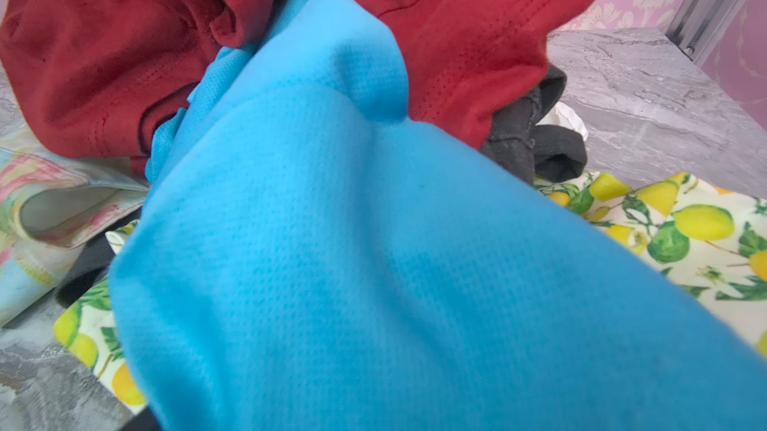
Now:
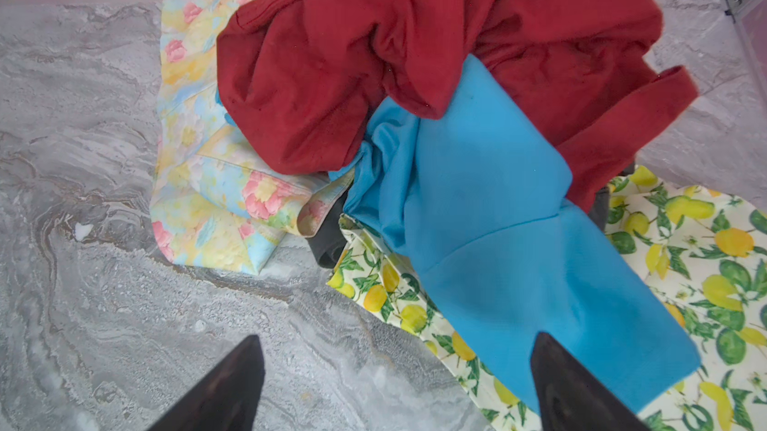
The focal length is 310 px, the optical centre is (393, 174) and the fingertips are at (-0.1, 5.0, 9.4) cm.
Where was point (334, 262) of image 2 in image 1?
[78, 295]
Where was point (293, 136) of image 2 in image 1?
[64, 84]
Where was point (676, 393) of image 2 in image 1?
out of view
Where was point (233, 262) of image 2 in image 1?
out of view
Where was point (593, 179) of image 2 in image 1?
[475, 100]
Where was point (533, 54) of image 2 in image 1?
out of view
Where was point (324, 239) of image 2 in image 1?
[89, 259]
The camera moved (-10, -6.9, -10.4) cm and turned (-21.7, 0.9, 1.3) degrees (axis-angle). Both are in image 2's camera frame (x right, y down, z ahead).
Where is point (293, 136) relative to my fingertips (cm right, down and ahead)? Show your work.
Same point in image 1: (64, 84)
Lens distortion: small
Without the rotation = (64, 84) rotated by (21.7, -0.9, -1.3) degrees = (-23, -60)
Shift in x = -23 - 293 = -316 px
Pixels from centre = -23 - 393 = -416 px
Depth = (focal length · move right - pixels from centre · move ahead) / shift = (310 · (-10) - (-416) · (-10.4)) / (-316) = (-3100 - 4326.4) / (-316) = -7426.4 / (-316) = 23.5 cm
Right of the camera ≈ -7.6 cm
Down from the camera ≈ -2.7 cm
From the fingertips = (right, down, depth) - fingertips = (-7.6, -2.7, 23.5) - (-0.1, 5.0, 9.4) = (-7.5, -7.7, 14.1) cm
Would the fingertips close on that exact spot? no
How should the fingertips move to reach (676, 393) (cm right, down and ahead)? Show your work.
Same point in image 1: out of view, so can't triangulate
Depth ≈ 22.0 cm
Right of the camera ≈ 20.2 cm
Down from the camera ≈ 14.6 cm
From the fingertips = (right, down, depth) - fingertips = (20.2, 14.6, 22.0) - (-0.1, 5.0, 9.4) = (20.3, 9.6, 12.6) cm
Would the fingertips close on that exact spot? no
